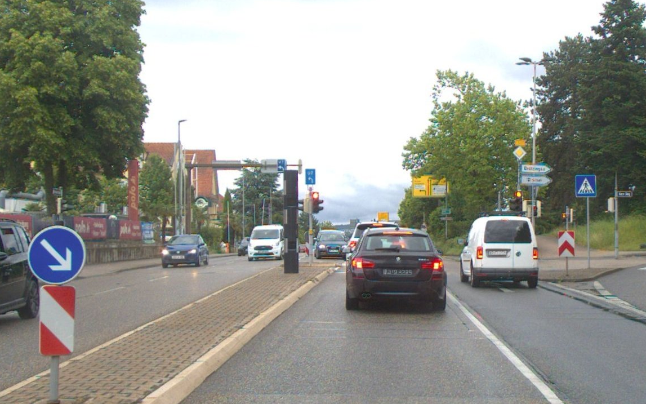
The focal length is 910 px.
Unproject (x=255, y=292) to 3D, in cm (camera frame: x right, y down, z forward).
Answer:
(-138, 179, 1908)

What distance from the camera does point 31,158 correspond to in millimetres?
51228

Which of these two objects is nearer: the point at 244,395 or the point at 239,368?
the point at 244,395

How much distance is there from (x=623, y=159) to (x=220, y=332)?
6560 centimetres

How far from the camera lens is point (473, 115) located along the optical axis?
69107 millimetres

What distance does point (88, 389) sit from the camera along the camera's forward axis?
7.35 metres

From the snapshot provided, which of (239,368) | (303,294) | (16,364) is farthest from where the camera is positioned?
(303,294)

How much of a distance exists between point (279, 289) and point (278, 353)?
9586 mm

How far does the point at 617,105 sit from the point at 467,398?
7209 centimetres

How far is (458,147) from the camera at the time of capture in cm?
6971

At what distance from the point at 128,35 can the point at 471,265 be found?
122ft

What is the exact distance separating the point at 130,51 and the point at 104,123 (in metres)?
5.55

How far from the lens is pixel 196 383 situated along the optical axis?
849 cm

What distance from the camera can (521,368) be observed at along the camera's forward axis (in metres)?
9.71

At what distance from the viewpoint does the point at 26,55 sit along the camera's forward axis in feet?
167

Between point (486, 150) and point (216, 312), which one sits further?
point (486, 150)

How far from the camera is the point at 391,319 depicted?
14900 mm

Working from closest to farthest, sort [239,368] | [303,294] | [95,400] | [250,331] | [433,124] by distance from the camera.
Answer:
[95,400] → [239,368] → [250,331] → [303,294] → [433,124]

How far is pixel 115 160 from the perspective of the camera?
57013 millimetres

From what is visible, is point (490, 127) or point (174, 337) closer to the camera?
point (174, 337)

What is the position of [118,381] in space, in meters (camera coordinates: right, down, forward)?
(-1.61, 1.36, 7.39)

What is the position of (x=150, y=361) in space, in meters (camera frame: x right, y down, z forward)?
(-1.74, 1.54, 9.37)

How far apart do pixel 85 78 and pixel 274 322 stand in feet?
138
